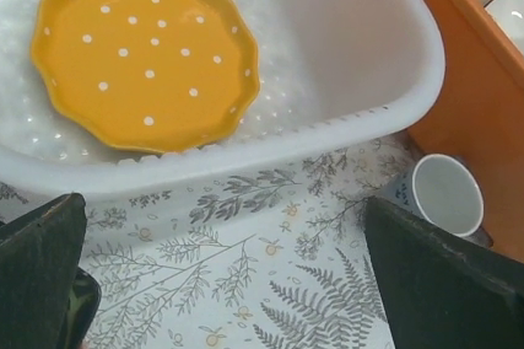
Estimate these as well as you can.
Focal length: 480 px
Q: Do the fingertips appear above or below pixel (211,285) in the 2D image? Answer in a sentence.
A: The fingertips appear above pixel (211,285) in the 2D image.
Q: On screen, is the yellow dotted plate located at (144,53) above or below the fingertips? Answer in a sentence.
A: The yellow dotted plate located at (144,53) appears above the fingertips in the photo.
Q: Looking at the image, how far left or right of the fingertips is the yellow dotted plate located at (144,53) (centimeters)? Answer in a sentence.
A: The side offset from the fingertips to the yellow dotted plate located at (144,53) works out to 7.4 cm to the left.
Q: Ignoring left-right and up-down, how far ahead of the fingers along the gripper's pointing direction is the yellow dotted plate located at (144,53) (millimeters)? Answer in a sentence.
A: In the gripper's forward direction, the gap from the tips to the yellow dotted plate located at (144,53) measures 253 mm.
